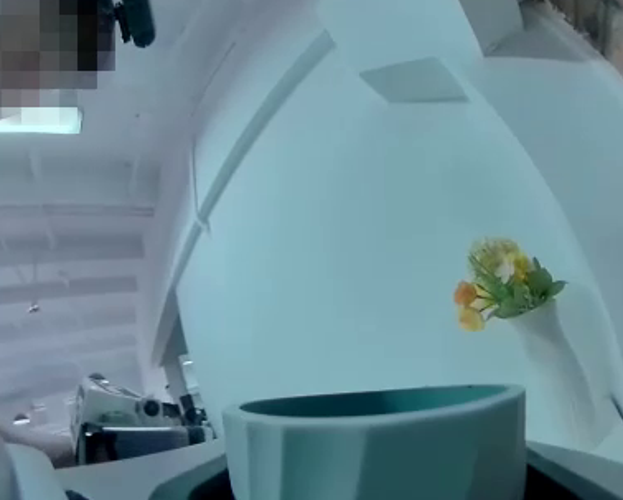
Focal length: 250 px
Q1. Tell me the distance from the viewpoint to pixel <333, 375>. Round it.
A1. 71 centimeters

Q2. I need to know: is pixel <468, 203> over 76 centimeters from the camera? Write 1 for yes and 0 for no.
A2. 0

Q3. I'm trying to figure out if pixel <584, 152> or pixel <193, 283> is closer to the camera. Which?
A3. pixel <584, 152>

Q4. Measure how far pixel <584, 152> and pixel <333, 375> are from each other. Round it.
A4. 80 centimeters

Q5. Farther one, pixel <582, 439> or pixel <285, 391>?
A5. pixel <285, 391>

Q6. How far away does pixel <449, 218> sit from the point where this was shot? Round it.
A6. 49 centimeters

